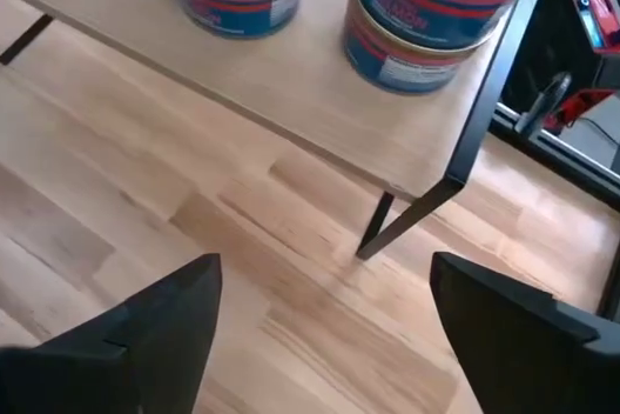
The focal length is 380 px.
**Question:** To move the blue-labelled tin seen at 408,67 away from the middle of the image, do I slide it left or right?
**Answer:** Right.

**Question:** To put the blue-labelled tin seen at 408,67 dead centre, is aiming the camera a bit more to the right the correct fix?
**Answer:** Yes.

